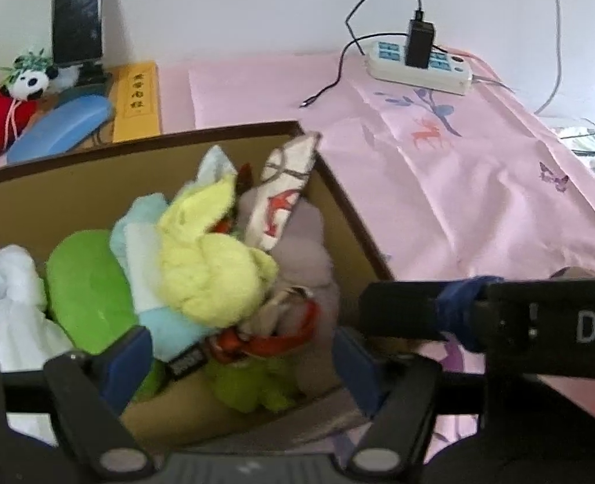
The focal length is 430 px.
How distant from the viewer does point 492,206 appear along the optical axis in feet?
1.451

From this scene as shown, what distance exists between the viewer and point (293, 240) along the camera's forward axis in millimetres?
270

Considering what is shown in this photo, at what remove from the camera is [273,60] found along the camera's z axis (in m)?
0.630

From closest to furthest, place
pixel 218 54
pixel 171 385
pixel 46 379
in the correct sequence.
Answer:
pixel 46 379 < pixel 171 385 < pixel 218 54

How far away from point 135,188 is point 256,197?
0.328 feet

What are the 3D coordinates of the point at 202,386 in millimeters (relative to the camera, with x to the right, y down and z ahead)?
(-62, 97, 272)

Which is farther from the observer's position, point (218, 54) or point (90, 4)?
point (218, 54)

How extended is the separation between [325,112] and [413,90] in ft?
0.551

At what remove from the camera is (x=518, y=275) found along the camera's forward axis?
0.376m

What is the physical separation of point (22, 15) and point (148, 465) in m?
0.649

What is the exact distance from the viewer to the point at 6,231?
0.939 ft

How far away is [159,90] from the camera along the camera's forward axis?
543 millimetres

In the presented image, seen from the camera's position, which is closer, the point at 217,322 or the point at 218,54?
the point at 217,322

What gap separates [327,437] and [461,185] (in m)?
0.324

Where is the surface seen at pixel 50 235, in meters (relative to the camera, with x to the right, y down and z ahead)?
(-0.197, -0.004, 0.305)

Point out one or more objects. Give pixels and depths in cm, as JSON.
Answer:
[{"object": "green plush", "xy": [82, 279], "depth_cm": 25.4}, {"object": "yellow book", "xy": [137, 105], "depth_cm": 50.6}, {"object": "pink sheet", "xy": [442, 192], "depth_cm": 45.0}, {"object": "patterned cloth", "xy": [279, 192], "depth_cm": 28.0}, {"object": "yellow towel", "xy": [207, 267], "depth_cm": 22.0}, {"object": "phone", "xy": [77, 9], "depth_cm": 45.0}]

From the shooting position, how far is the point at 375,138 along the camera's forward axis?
19.78 inches

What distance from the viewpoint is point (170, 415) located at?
25.6 centimetres
